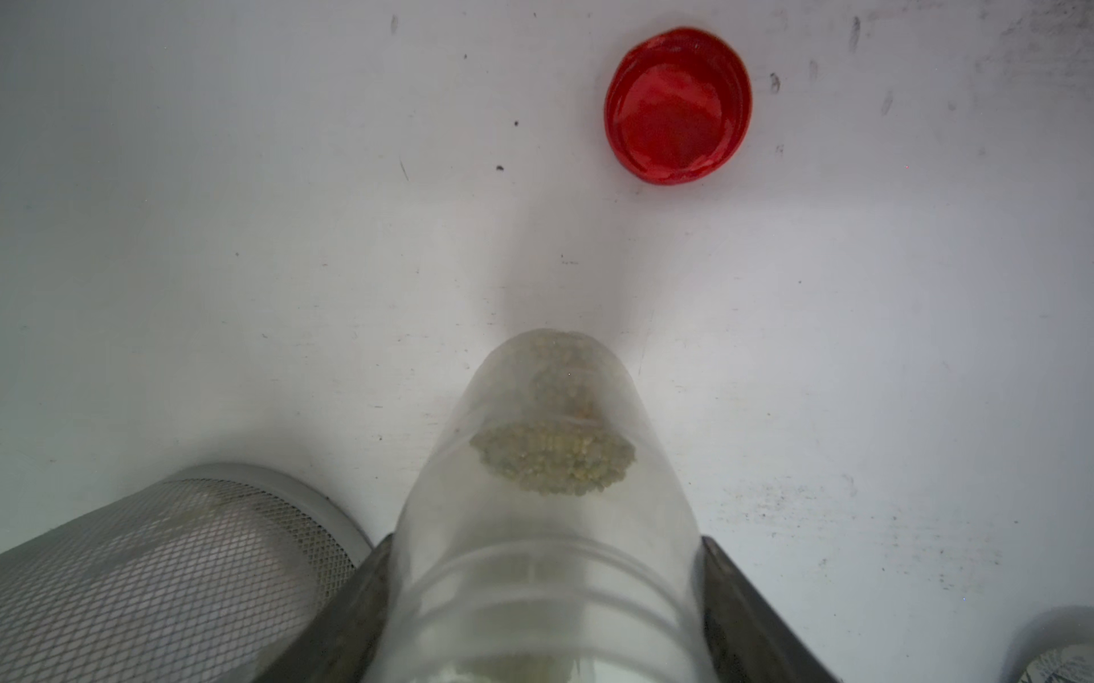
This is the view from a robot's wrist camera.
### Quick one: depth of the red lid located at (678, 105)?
7.3 inches.

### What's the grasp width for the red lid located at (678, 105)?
2.7 inches.

